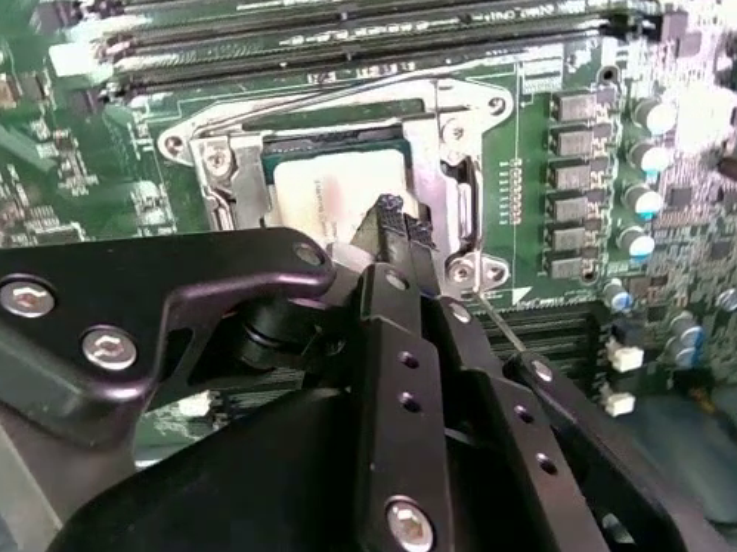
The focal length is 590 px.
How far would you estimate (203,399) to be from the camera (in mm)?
199

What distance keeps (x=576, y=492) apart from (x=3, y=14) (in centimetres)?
17.4

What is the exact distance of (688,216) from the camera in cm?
19.1

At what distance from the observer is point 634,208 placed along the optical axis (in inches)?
7.11

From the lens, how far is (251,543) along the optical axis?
0.198 feet

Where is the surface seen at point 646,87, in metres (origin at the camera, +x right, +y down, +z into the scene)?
(0.079, -0.054, 0.170)

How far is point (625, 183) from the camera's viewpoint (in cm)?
18.4

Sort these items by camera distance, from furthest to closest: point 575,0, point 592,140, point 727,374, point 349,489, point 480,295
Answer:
1. point 727,374
2. point 480,295
3. point 592,140
4. point 575,0
5. point 349,489

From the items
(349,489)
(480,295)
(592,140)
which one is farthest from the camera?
(480,295)

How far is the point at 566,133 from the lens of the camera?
16.8cm

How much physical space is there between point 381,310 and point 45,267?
55 mm

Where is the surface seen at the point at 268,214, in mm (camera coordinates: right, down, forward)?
(-30, -18, 175)

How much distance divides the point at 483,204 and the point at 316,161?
0.06 meters

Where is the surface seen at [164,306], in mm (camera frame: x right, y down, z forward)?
(-29, 4, 81)

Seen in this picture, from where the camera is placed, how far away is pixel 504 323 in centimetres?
20.2

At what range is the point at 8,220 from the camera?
0.18m

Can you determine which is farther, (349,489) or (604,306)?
(604,306)

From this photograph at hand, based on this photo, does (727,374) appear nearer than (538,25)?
No

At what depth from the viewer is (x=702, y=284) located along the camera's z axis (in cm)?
20.5

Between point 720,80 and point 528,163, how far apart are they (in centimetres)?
5.7

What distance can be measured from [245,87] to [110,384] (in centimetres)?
11.6

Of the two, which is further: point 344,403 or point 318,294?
point 318,294

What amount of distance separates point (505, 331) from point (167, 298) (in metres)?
0.14
